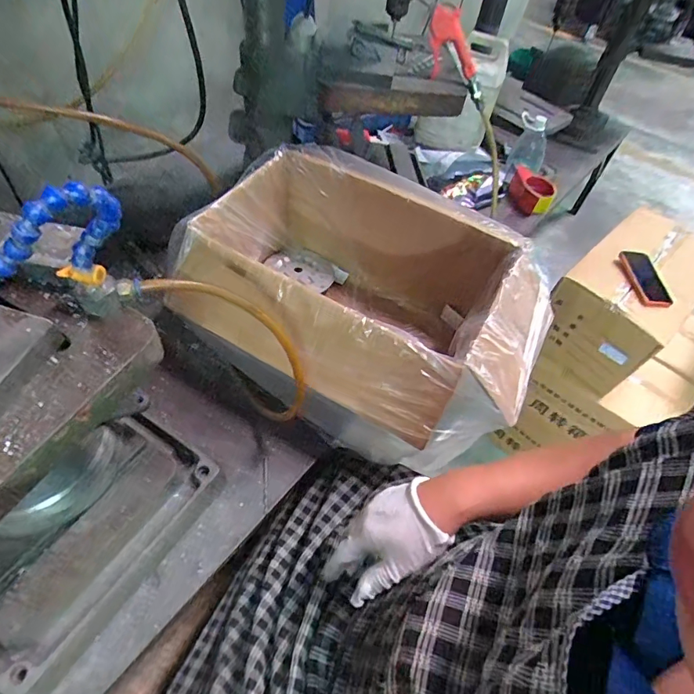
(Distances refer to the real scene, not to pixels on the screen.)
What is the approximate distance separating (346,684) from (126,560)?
1.005ft

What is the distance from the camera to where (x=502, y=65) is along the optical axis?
103.5 centimetres

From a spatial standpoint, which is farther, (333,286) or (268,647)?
(333,286)

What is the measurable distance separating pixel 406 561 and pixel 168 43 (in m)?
1.24

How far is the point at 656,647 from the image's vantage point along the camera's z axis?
0.567ft

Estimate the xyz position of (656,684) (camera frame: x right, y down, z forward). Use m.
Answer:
(0.115, 0.126, 0.170)

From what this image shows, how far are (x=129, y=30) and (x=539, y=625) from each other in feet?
4.38

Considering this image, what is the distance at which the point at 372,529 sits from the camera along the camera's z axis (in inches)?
16.82

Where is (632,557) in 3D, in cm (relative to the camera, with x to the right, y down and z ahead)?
(13.5, 10.0, 21.5)

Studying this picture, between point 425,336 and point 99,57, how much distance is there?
1.00 m

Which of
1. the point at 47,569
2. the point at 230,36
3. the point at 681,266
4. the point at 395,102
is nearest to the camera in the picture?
the point at 47,569

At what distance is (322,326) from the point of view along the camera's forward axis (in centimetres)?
59.0

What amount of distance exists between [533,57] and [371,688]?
165.0 cm

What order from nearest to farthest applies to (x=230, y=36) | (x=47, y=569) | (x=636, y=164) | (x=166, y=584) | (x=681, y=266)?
(x=47, y=569) < (x=166, y=584) < (x=681, y=266) < (x=230, y=36) < (x=636, y=164)

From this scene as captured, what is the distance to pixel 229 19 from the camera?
3.635 feet

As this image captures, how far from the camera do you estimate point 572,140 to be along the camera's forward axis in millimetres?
1672

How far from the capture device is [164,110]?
119.6cm

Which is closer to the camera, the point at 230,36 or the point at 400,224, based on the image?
the point at 400,224

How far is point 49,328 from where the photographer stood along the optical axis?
0.37 meters

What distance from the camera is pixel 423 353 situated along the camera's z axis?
1.819 feet

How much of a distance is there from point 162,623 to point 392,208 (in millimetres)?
679

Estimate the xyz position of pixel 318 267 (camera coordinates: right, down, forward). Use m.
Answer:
(-0.057, -0.157, 0.897)

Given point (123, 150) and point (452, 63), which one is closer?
point (452, 63)
